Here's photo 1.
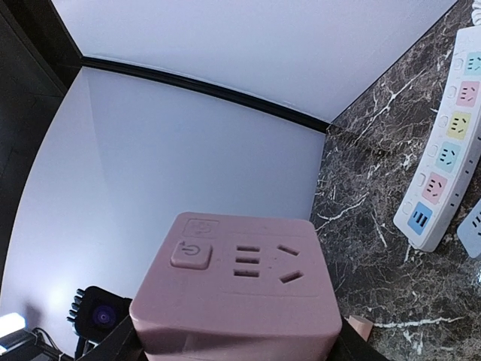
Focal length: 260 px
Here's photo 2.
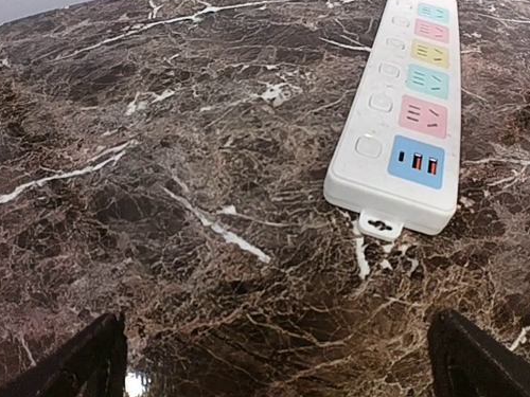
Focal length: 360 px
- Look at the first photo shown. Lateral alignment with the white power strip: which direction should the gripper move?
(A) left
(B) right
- (B)
